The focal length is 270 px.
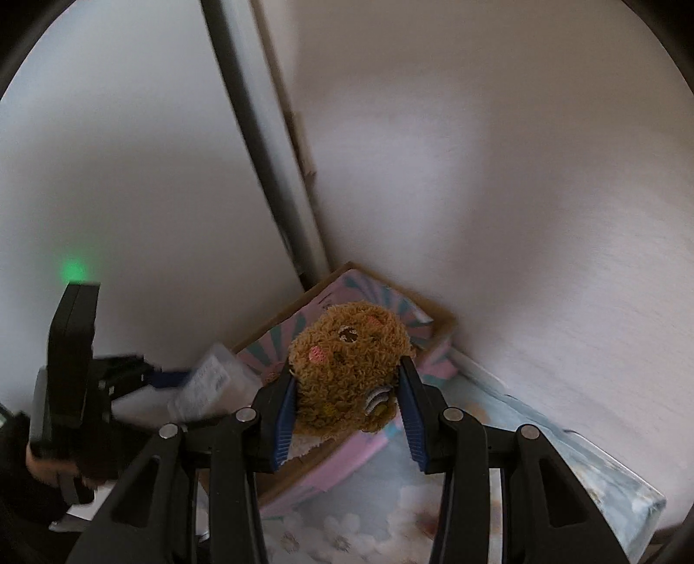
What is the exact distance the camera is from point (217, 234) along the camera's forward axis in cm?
29.6

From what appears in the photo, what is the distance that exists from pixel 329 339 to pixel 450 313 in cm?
22.3

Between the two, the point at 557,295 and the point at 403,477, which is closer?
the point at 557,295

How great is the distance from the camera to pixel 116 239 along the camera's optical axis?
0.206 metres

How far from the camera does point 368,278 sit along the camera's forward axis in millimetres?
362

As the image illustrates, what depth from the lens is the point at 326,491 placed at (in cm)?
25.6

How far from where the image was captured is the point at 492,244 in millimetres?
204

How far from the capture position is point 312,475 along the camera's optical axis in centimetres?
20.9

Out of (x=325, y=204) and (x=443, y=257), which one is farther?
(x=325, y=204)

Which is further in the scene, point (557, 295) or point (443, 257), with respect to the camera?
point (443, 257)

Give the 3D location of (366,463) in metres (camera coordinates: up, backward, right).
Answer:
(-0.207, -0.274, 0.026)

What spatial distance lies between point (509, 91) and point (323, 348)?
0.191 meters

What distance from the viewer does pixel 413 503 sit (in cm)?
22.6

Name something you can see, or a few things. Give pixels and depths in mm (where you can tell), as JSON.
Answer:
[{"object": "floss-pick box", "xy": [208, 386]}, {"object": "brown plush toy", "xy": [347, 360], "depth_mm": 104}]

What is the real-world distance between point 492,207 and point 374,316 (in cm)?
14.5

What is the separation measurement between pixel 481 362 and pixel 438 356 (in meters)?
0.065

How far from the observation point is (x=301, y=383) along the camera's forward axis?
0.333ft

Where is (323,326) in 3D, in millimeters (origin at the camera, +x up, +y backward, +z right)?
(-15, -116, -9)
